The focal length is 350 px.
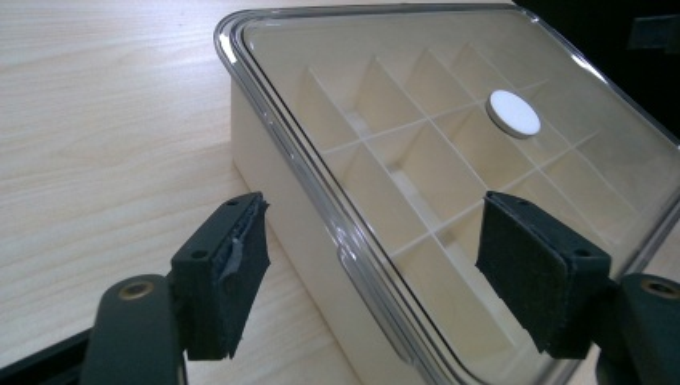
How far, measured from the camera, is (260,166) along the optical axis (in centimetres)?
18.2

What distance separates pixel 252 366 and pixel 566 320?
5.59 inches

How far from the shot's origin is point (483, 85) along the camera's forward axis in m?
0.301

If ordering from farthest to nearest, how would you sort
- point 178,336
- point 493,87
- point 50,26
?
point 493,87 → point 50,26 → point 178,336

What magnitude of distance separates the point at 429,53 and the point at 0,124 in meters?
0.280

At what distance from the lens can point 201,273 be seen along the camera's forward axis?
0.066m

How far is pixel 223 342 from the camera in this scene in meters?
0.070

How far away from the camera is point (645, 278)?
6.5 cm

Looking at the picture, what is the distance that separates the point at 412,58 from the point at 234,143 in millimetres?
161

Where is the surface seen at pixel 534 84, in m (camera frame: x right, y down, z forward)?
(0.169, -0.095, 0.301)

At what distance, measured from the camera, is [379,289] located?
0.377ft

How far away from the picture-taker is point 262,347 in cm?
17.1

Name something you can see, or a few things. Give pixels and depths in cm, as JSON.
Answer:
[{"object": "white disc", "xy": [514, 113], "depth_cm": 20.7}]

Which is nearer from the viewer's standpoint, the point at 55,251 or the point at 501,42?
the point at 55,251

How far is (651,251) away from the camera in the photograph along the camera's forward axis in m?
0.179

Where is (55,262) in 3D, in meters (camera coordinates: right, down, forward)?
(-0.134, 0.033, 0.162)

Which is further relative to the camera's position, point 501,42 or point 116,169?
point 501,42

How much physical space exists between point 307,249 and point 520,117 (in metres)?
0.148
